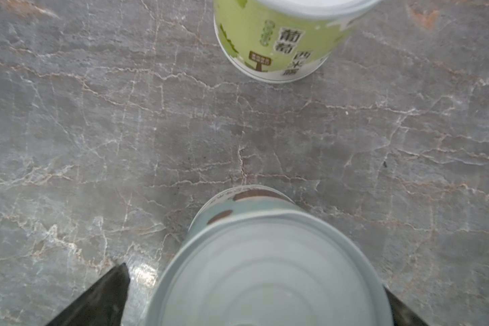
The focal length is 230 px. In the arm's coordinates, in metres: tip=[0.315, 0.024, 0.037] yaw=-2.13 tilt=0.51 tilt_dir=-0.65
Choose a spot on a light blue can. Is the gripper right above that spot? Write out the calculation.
Light blue can: pixel (268, 298)
Spot straight below the gripper: (232, 247)
Error right in the picture ≈ 0.007 m
Error up in the picture ≈ 0.009 m, ignoring height (the point only appears below the landing spot because of the viewpoint)
Picture right, in the arm's axes = (cos(yaw), sin(yaw)) = (cos(-2.13), sin(-2.13)) = (-0.531, -0.848)
Picture up, in the arm's axes = (-sin(yaw), cos(yaw)) = (0.848, -0.531)
Move = error right * picture right + error up * picture up = 0.007 * (-0.531, -0.848) + 0.009 * (0.848, -0.531) = (0.004, -0.011) m
Goal = tip + move = (0.315, 0.024) + (0.004, -0.011) = (0.319, 0.013) m
Distance to move = sqrt(0.004^2 + (-0.011)^2) = 0.012 m
Lined up (within 0.02 m)? 0.012 < 0.02, so yes
